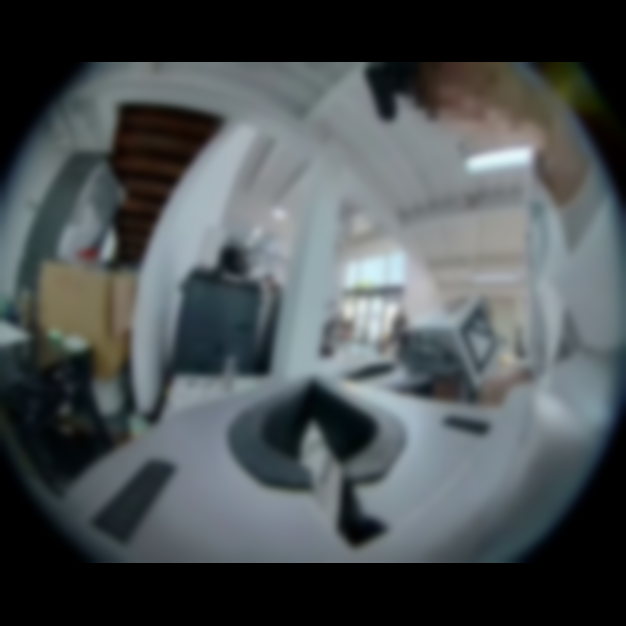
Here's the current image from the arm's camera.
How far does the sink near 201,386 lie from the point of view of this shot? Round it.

49cm

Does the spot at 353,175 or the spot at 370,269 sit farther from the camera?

The spot at 370,269

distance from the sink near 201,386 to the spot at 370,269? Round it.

712cm

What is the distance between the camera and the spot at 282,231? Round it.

591cm

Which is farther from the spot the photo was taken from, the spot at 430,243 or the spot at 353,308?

The spot at 353,308

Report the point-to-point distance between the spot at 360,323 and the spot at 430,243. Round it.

445cm

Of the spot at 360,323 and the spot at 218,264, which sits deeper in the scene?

The spot at 360,323

